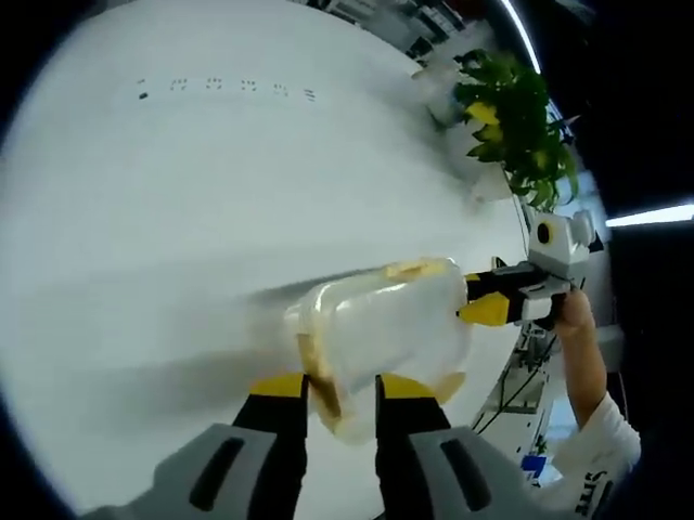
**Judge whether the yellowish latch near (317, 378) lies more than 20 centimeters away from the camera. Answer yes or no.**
no

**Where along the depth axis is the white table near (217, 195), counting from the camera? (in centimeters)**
16.0 centimeters

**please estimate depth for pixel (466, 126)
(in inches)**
14.7 inches

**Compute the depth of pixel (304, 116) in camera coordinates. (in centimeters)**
22.9 centimeters

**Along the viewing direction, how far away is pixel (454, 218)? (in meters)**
0.398 meters

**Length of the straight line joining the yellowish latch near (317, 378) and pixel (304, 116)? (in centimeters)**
27.1 centimeters

